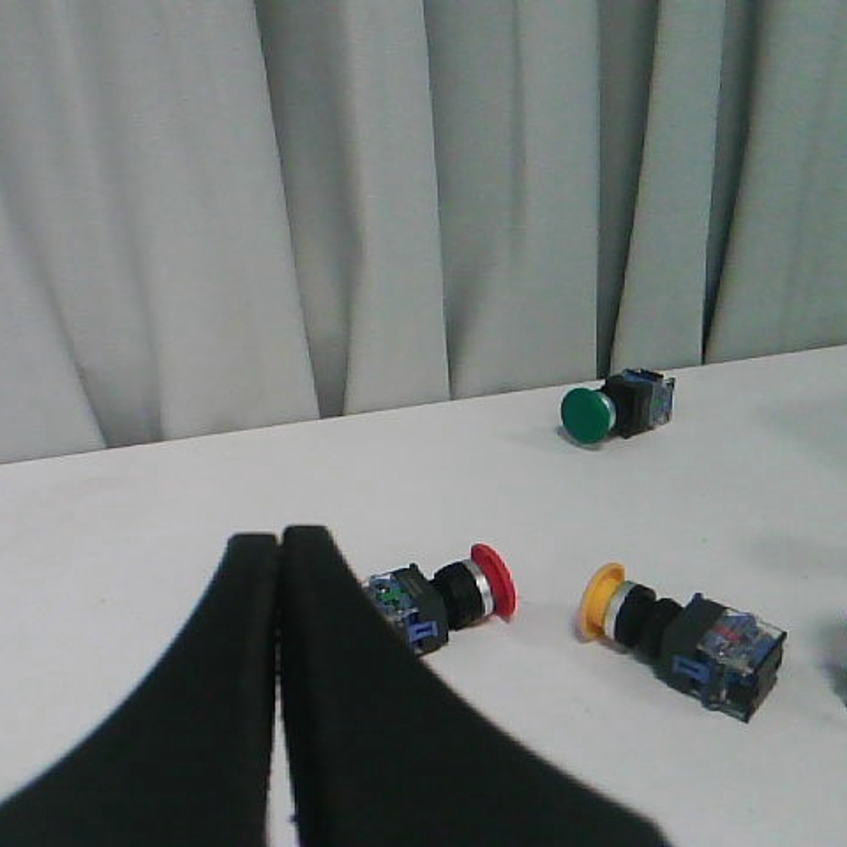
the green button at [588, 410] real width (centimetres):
3
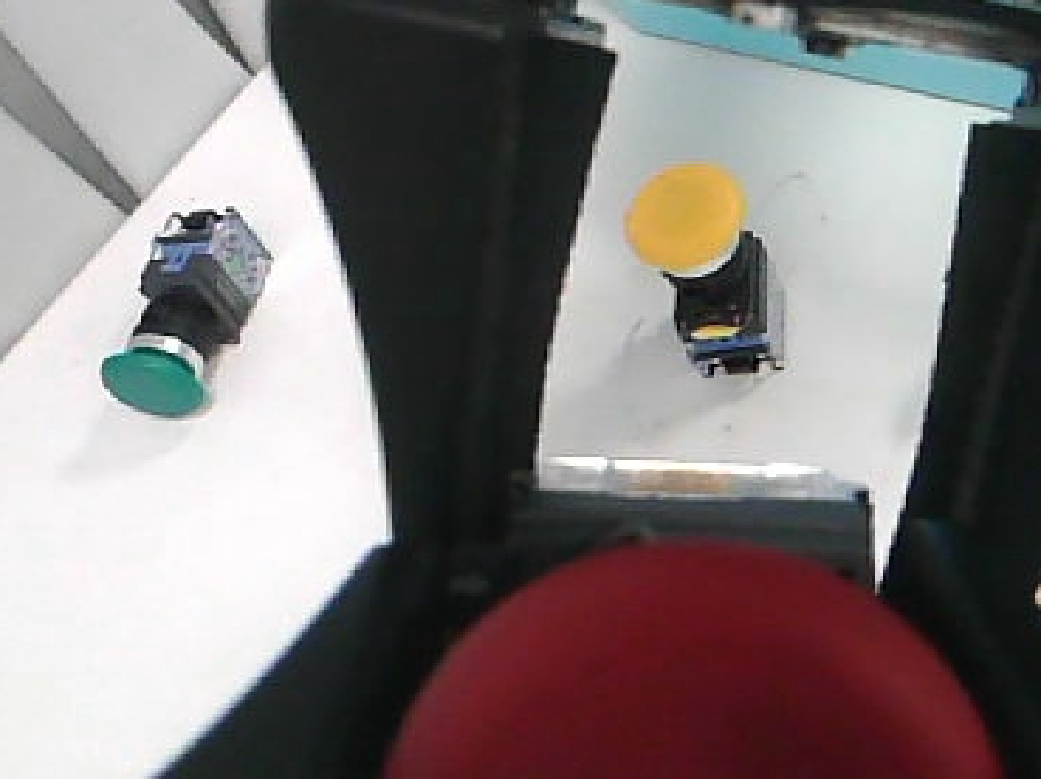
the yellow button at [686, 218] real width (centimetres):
4
